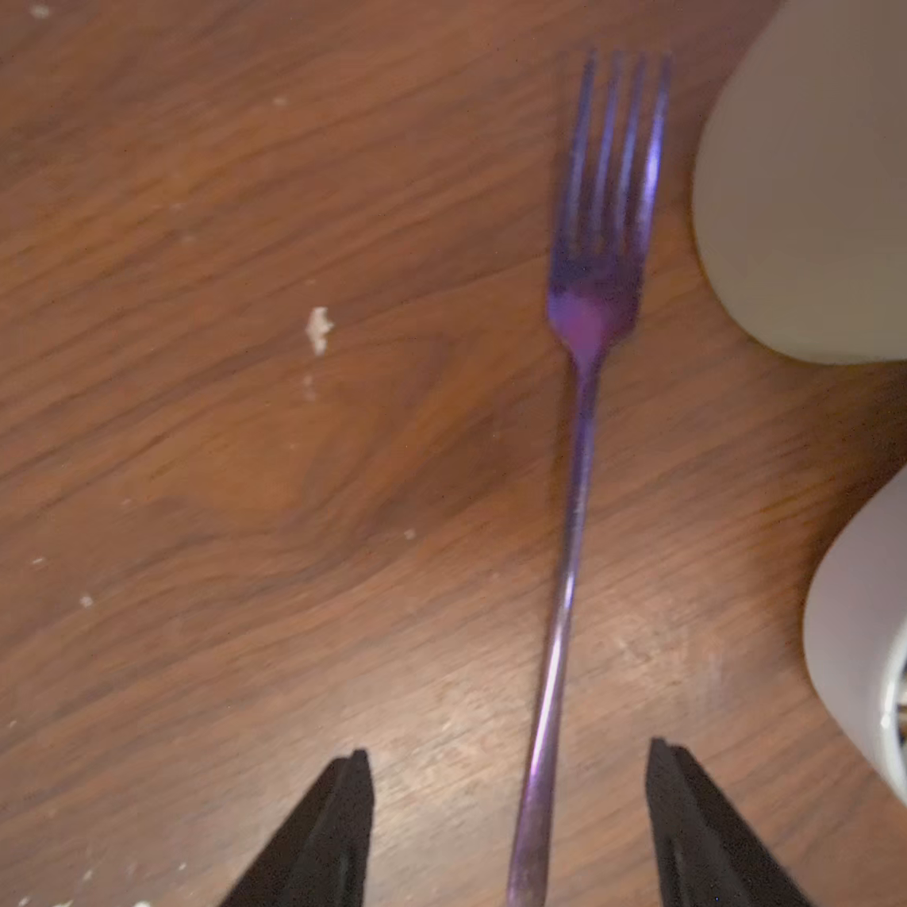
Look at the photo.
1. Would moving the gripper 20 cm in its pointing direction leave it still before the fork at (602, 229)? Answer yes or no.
No
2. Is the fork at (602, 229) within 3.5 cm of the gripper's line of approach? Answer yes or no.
No
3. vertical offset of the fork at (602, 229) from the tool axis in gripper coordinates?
8.0 cm up
